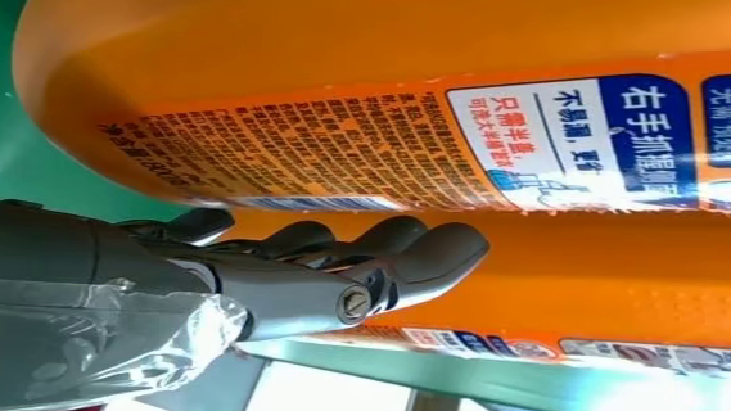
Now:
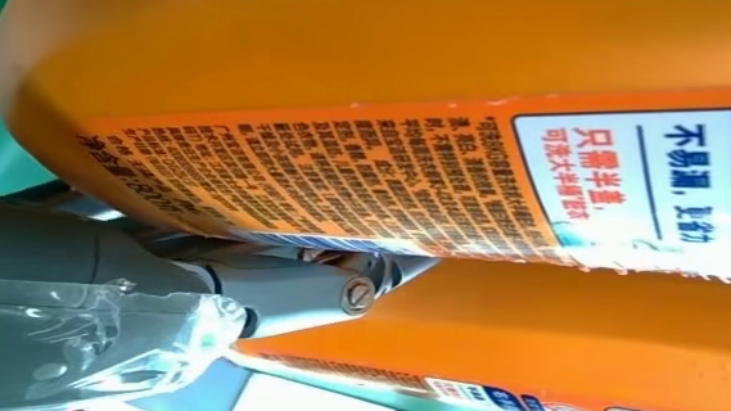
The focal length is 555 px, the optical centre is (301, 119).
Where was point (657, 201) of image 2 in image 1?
[557, 148]
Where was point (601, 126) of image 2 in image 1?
[509, 94]
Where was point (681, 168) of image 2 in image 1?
[569, 123]
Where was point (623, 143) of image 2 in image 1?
[526, 106]
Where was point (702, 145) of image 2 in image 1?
[580, 105]
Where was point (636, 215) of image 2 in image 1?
[545, 160]
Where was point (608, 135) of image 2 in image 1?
[515, 101]
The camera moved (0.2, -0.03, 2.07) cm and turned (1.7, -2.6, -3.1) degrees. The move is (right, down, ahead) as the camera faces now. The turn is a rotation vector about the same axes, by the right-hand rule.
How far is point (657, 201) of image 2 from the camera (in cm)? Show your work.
Same point in image 1: (557, 148)
Lens distortion: small
With the camera's turn undone = (557, 148) rotated by (-1.7, 2.6, 3.1) degrees = (586, 180)
Parallax in x = 586 - 657 = -71 px
Pixels from centre = 586 - 301 = 285 px
Depth = (focal length * move right - pixels from centre * move ahead) / parallax = (555 * 0.2 - 285 * 2.07) / (-71) = (111 - 589.95) / (-71) = -478.95 / (-71) = 6.7 cm
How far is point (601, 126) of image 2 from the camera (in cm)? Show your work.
Same point in image 1: (509, 94)
Lens distortion: small
With the camera's turn undone = (509, 94) rotated by (-1.7, 2.6, 3.1) degrees = (539, 122)
Parallax in x = 539 - 601 = -62 px
Pixels from centre = 539 - 301 = 238 px
Depth = (focal length * move right - pixels from centre * move ahead) / parallax = (555 * 0.2 - 238 * 2.07) / (-62) = (111 - 492.66) / (-62) = -381.66 / (-62) = 6.2 cm
